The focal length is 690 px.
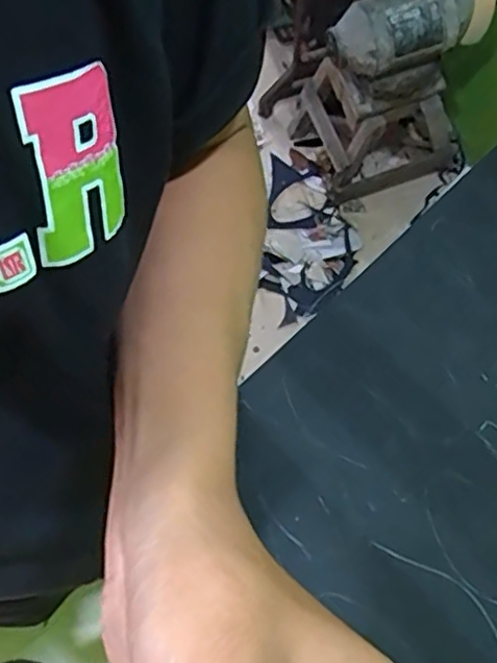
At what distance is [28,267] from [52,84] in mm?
62

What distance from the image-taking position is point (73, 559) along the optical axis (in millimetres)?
394

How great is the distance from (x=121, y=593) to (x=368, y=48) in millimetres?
1105

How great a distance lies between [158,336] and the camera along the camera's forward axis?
289mm

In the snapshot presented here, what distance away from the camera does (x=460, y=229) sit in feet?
2.455

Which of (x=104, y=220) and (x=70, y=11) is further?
(x=104, y=220)

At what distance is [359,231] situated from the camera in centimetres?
154.7

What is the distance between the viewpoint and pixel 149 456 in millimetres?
244

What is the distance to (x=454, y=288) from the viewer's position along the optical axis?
2.383 feet

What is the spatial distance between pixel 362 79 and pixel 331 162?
239 mm

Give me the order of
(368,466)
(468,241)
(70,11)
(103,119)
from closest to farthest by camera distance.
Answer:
(70,11), (103,119), (368,466), (468,241)

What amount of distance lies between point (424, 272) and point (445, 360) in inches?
3.84

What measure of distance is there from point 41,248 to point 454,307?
21.99 inches

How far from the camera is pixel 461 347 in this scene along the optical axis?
2.336 ft

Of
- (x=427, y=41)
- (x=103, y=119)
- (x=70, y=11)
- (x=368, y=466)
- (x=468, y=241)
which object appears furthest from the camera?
(x=427, y=41)

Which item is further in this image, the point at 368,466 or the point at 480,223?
the point at 480,223

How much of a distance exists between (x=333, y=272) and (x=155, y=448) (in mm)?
1307

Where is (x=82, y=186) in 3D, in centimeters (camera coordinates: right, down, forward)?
(-5.8, -5.1, 24.4)

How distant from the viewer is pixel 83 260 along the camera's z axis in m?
0.257

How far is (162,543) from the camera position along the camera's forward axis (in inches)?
8.34

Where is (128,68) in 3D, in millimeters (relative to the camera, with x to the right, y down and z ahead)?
(-42, -93, 244)

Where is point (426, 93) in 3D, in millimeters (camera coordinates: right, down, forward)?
(349, -466, 1332)

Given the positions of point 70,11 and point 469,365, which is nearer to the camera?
point 70,11
